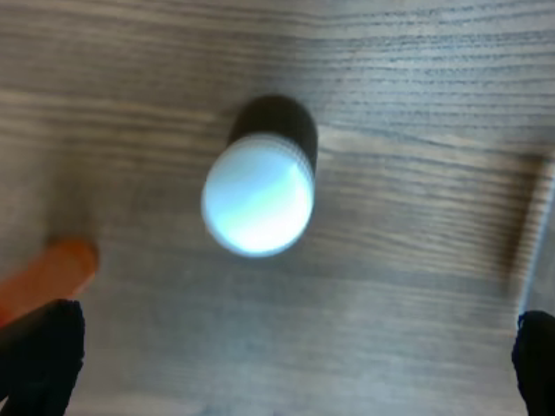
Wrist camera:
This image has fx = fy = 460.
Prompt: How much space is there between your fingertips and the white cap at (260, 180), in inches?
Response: About 1.7 in.

